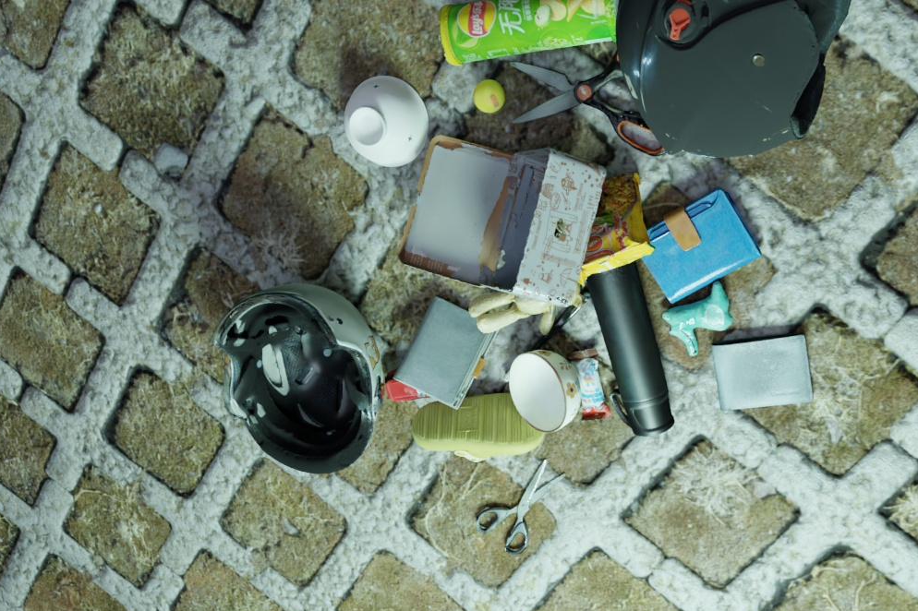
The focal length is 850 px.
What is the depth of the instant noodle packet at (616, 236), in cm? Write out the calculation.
Edges: (610, 177), (583, 285)
True span across the line of sight ≈ 13.7 cm
Span in the image = √((610 − 583)² + (285 − 177)²) = 111 px
Depth = focal length × true span ÷ span in the image = 850 × 13.7 ÷ 111 = 104.9 cm
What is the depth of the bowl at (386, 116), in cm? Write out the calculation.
Edges: (386, 75), (386, 167)
True span across the line of sight ≈ 11.8 cm
Span in the image = 167 − 75 = 92 px
Depth = focal length × true span ÷ span in the image = 850 × 11.8 ÷ 92 = 109.0 cm
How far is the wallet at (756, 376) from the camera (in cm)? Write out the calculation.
Edges: (716, 378), (809, 367)
True span across the line of sight ≈ 12.2 cm
Span in the image = √((809 − 716)² + (378 − 367)²) = 94 px
Depth = focal length × true span ÷ span in the image = 850 × 12.2 ÷ 94 = 110.3 cm
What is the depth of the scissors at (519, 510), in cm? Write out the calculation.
Edges: (564, 473), (505, 550)
True span across the line of sight ≈ 14.6 cm
Span in the image = √((564 − 505)² + (550 − 473)²) = 97 px
Depth = focal length × true span ÷ span in the image = 850 × 14.6 ÷ 97 = 127.9 cm
